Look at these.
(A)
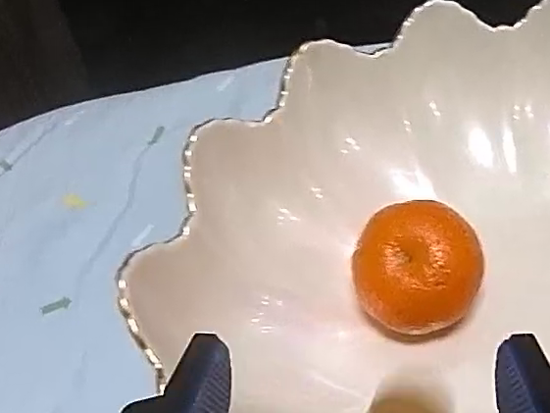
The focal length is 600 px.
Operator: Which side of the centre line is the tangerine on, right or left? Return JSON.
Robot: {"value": "right"}
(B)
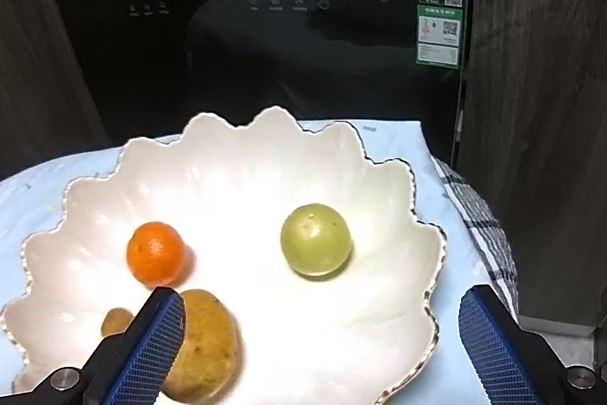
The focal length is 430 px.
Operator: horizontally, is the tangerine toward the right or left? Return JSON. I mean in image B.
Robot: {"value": "left"}
